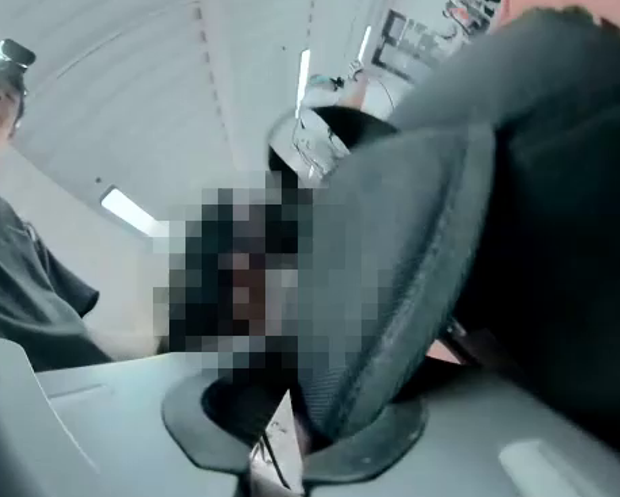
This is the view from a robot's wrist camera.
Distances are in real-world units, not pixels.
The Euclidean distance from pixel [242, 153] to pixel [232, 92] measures 132 cm.
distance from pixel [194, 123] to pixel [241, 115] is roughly 90 cm
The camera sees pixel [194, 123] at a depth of 197 cm.
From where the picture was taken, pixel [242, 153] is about 321 cm away.
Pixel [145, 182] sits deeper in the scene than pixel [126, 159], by 38 cm.
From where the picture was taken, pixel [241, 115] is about 260 cm away.
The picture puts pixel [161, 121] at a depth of 157 cm.
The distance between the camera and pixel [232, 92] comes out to 193 cm.
